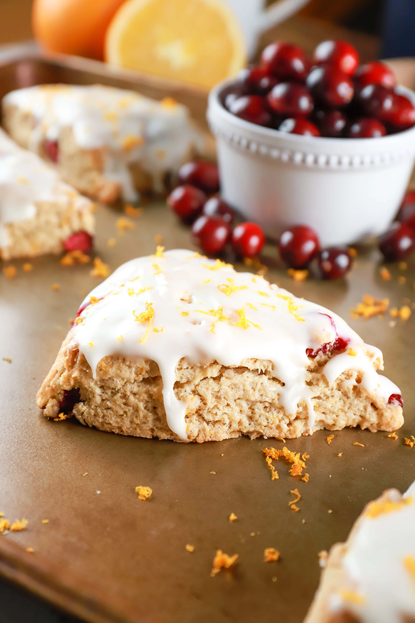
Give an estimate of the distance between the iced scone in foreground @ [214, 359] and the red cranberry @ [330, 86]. Approx. 13.1 cm.
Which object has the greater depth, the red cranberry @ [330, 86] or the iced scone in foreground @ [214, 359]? The red cranberry.
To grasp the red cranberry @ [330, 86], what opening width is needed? Approx. 1.9 cm.
